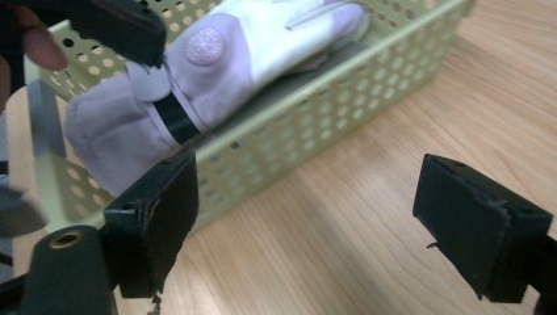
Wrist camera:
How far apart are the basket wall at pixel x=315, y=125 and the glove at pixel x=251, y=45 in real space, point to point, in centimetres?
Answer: approx. 7 centimetres
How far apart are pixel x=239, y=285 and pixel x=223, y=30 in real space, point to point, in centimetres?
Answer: approx. 18 centimetres
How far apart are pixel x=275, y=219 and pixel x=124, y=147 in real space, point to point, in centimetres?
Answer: approx. 11 centimetres
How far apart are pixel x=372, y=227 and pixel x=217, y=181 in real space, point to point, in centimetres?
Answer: approx. 11 centimetres
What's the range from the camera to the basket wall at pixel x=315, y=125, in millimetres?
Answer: approx. 191 millimetres
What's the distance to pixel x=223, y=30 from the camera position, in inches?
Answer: approx. 8 inches
